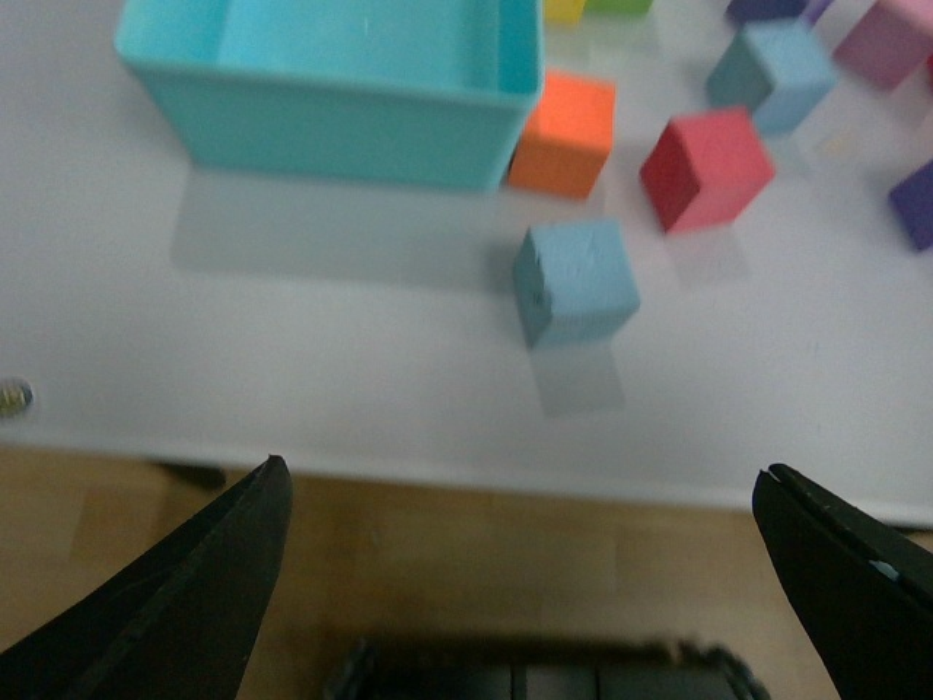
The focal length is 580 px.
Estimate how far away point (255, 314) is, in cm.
37.1
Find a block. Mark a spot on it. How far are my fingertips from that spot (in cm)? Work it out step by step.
Where the fingertips would meet: pixel (516, 480), depth: about 10.2 cm
Block: pixel (572, 270), depth: about 34.0 cm
Ahead = object depth - fingertip depth = 34.0 - 10.2 = 23.8 cm
Right of the fingertips: about 5.3 cm
Down from the fingertips: about -7.2 cm
Total distance = sqrt(ahead^2 + right^2 + down^2) = sqrt(23.8^2 + 5.3^2 + (-7.2)^2) = 25.4 cm
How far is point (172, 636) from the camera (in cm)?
6.8
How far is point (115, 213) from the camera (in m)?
0.385
